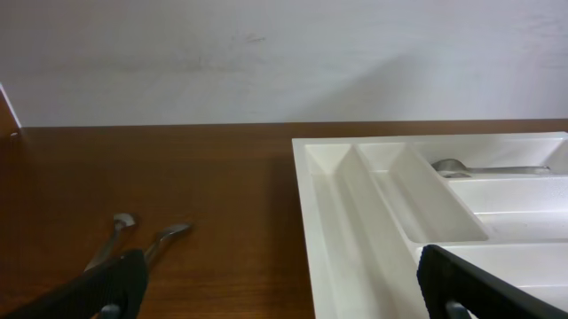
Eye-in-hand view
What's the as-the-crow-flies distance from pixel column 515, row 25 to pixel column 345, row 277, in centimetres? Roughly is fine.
59 cm
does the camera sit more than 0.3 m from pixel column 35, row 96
yes
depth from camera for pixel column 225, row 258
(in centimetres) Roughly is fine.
31 cm
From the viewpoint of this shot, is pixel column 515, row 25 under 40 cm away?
no
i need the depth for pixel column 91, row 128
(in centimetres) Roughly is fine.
61 cm
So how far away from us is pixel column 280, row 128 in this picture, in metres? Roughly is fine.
0.60 m
